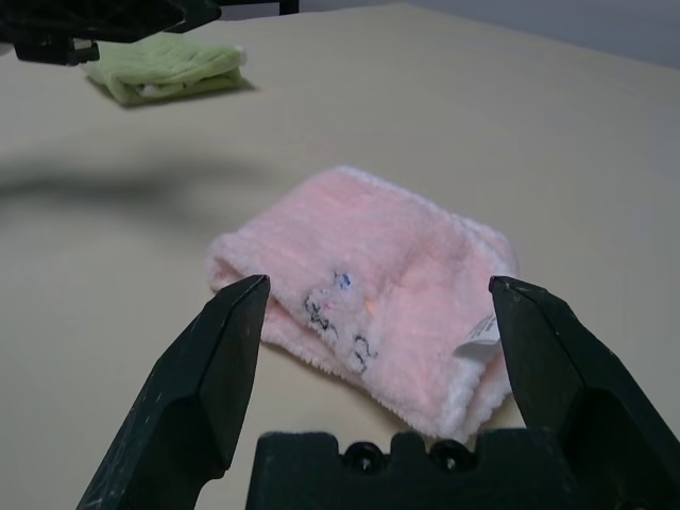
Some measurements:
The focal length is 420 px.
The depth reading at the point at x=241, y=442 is 7.1 in.
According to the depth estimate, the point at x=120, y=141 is 14.7 in from the camera.
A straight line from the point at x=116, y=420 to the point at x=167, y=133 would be 11.6 in long.
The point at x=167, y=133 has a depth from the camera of 15.5 in.
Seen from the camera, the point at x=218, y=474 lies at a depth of 3.5 in.
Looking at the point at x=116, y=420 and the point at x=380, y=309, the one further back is the point at x=380, y=309.
